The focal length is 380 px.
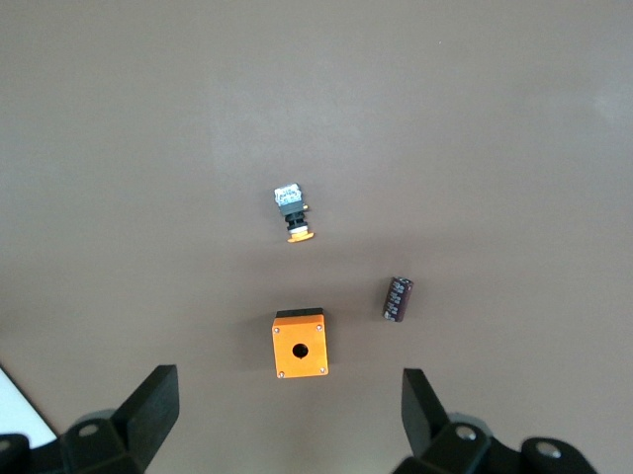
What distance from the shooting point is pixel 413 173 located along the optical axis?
0.551 meters

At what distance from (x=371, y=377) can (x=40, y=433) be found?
53.1 cm

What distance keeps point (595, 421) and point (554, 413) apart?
2.75 inches

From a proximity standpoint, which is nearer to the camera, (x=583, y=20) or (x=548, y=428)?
(x=583, y=20)

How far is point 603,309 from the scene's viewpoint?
58.6cm

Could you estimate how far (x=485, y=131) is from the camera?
21.34 inches

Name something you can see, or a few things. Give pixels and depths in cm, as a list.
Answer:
- yellow-capped button (294, 215): 53.7 cm
- orange box (300, 346): 54.8 cm

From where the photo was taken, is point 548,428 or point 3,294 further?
point 548,428

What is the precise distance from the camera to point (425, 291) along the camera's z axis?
58.0 cm

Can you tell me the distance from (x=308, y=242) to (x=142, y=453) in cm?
45.0

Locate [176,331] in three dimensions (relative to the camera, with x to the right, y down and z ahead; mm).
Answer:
(-219, 143, 587)

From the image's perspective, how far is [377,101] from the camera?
0.534 meters

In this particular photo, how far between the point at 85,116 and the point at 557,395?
833 millimetres

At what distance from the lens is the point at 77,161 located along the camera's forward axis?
0.544 m

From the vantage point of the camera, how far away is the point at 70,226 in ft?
1.835

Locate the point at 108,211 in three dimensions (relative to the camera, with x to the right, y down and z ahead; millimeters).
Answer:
(-308, -39, 556)

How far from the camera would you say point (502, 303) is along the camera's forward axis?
1.915ft

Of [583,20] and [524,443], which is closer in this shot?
[524,443]
